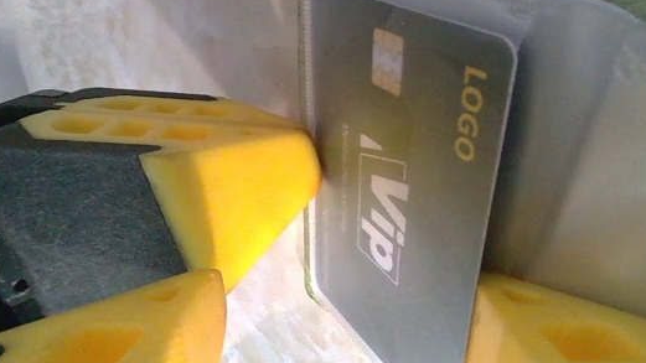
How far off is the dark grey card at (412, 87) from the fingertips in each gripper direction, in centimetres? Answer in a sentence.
Move 1.2 cm right, 3.9 cm up and 0.9 cm forward.
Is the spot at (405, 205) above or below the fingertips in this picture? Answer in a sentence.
In the picture, the spot at (405, 205) is above the fingertips.
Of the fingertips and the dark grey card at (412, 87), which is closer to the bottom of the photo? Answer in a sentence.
The fingertips are closer to the bottom edge than the dark grey card at (412, 87).
